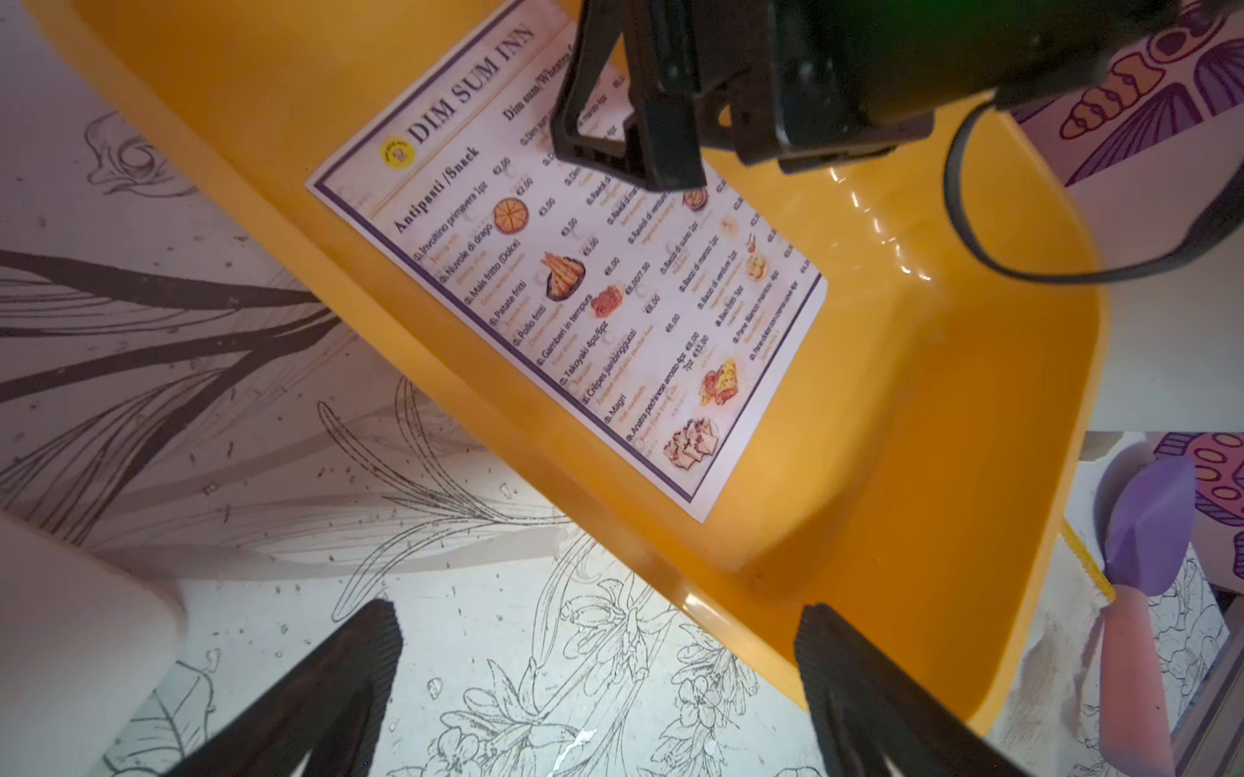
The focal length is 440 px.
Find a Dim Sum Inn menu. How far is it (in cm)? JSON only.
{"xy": [645, 300], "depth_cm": 20.4}
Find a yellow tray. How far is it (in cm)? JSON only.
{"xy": [887, 511], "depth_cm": 21.2}
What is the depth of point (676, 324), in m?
0.21
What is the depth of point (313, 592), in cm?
15.3
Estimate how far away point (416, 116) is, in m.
0.18
